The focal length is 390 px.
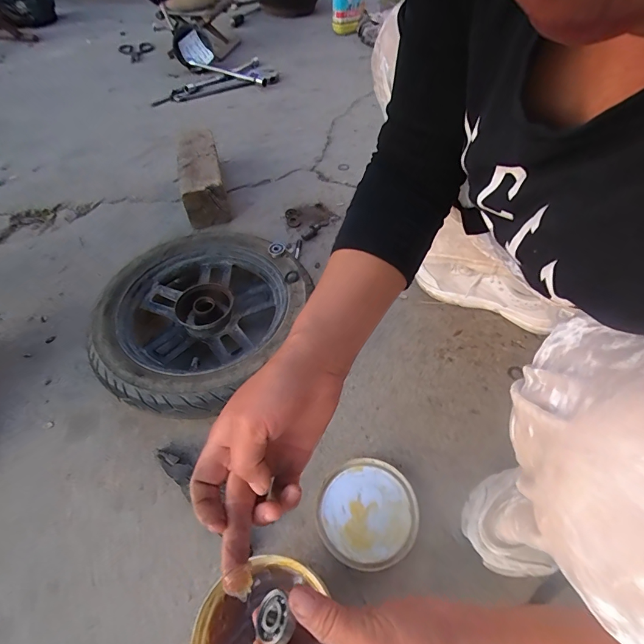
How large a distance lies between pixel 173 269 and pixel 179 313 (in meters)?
0.097

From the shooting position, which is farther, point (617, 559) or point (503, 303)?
point (503, 303)

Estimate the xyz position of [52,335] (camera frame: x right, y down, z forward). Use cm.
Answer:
(-46.6, 2.3, 67.7)

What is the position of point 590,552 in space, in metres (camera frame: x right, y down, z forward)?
(0.093, 0.080, 0.135)

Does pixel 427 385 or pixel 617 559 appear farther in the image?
pixel 427 385

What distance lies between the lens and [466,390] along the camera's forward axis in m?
0.591

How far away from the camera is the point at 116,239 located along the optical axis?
2.692ft

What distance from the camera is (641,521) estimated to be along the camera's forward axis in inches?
4.71

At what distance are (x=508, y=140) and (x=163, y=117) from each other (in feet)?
4.474

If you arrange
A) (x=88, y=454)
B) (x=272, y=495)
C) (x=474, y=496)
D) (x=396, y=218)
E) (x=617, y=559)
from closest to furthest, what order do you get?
1. (x=617, y=559)
2. (x=272, y=495)
3. (x=396, y=218)
4. (x=474, y=496)
5. (x=88, y=454)

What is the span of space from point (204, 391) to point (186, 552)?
19.2 cm

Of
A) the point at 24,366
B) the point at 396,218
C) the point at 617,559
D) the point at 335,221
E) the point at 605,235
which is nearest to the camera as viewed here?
the point at 617,559

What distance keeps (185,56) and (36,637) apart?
5.402ft

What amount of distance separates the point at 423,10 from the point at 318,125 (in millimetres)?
960

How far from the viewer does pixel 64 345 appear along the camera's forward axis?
673 mm

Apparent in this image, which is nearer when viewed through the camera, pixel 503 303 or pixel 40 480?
pixel 40 480

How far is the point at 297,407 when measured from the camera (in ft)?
0.892

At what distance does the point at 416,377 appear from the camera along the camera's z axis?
0.607 meters

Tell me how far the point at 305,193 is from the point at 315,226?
0.143m

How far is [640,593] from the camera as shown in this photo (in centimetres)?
12.2

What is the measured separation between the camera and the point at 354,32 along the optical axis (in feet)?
5.241

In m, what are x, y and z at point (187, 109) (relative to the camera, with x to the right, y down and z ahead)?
(-0.429, -0.677, 1.245)

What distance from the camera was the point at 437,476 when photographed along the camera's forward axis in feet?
1.689
